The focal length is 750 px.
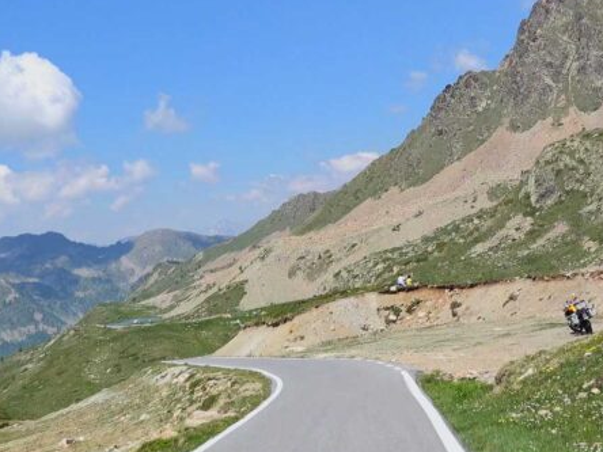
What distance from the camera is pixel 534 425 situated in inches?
648

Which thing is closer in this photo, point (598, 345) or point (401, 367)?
point (598, 345)

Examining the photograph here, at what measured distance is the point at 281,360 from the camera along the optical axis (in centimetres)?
5739

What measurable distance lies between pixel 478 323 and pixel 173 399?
28.6 meters

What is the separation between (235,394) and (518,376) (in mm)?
15884

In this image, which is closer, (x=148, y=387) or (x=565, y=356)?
(x=565, y=356)

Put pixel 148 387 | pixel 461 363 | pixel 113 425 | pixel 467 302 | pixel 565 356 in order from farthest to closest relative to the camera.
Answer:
pixel 467 302 > pixel 148 387 > pixel 113 425 > pixel 461 363 > pixel 565 356

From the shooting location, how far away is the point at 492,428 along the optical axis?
17384mm

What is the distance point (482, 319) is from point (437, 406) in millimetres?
45682

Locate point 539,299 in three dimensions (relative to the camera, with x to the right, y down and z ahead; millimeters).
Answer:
(19075, 5954, 63444)

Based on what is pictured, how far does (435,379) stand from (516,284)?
40394 millimetres

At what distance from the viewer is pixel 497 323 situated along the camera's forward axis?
60.2 meters

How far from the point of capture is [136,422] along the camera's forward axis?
44.1 m

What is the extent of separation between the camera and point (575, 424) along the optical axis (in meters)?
15.2

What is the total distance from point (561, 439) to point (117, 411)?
43.0 meters

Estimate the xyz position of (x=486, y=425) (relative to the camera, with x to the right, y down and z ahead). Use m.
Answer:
(4.22, 4.62, 17.99)

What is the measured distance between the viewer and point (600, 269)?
6494 cm

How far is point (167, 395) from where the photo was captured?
4909 cm

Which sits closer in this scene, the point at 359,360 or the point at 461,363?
the point at 461,363

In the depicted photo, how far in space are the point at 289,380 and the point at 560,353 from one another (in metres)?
15.5

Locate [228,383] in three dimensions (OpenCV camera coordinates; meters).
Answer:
(-4.10, 8.69, 41.22)

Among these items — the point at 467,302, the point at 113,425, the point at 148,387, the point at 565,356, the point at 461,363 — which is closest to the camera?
the point at 565,356

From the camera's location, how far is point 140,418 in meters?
45.4
